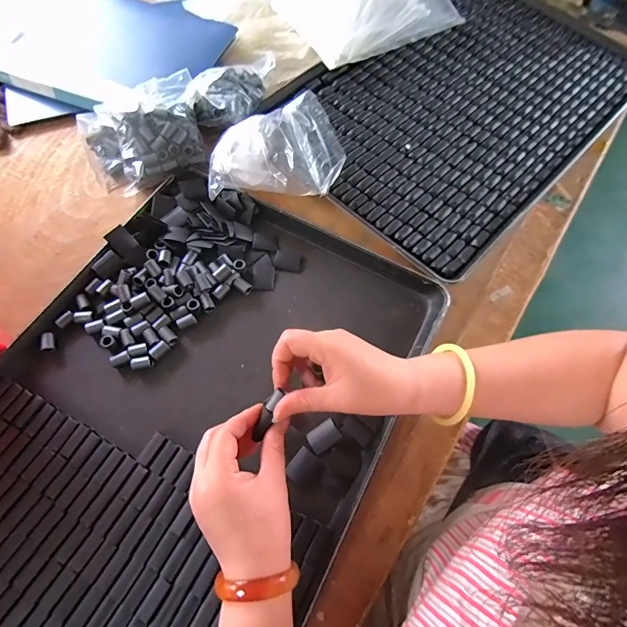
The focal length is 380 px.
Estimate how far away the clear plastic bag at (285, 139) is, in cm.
49.4
